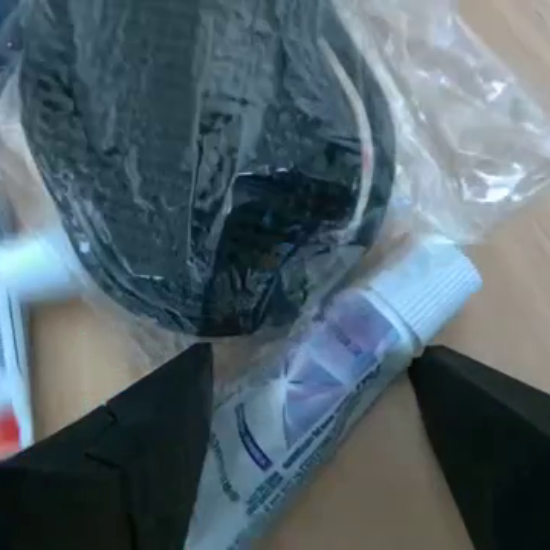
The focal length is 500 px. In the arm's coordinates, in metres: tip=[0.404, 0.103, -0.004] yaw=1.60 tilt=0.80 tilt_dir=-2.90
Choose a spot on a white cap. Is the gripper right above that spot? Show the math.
White cap: pixel (423, 283)
Where the gripper would land: (312, 361)
Gap right in the image: about 0.024 m
Gap up in the image: about 0.010 m
Image right, in the arm's axes = (cos(yaw), sin(yaw)) = (cos(1.60), sin(1.60)) = (-0.029, 1.000)
Image up, in the arm's axes = (-sin(yaw), cos(yaw)) = (-1.000, -0.029)
Move = gap right * image right + gap up * image up = 0.024 * (-0.029, 1.000) + 0.010 * (-1.000, -0.029) = (-0.011, 0.024) m
Goal = tip + move = (0.404, 0.103) + (-0.011, 0.024) = (0.393, 0.127) m
Length of the move = sqrt((-0.011)^2 + 0.024^2) = 0.026 m
Lined up (within 0.02 m)? 0.026 >= 0.02, so no
